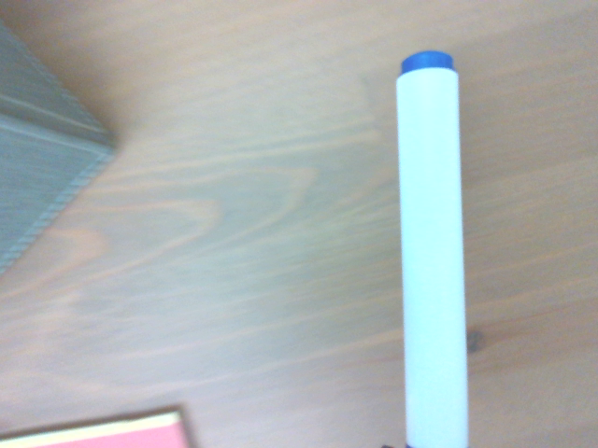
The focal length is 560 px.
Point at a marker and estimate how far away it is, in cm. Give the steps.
Position in the image: (434, 329)
Opposite edges: (402, 250), (462, 249)
Apparent span = √((462 − 402)² + (250 − 249)²) = 60 px
True span ≈ 1.6 cm
Depth = focal length × true span ÷ apparent span = 560 × 1.6 ÷ 60 = 14.9 cm
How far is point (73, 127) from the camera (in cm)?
17.5
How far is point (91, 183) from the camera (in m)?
0.202
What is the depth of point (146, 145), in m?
0.198
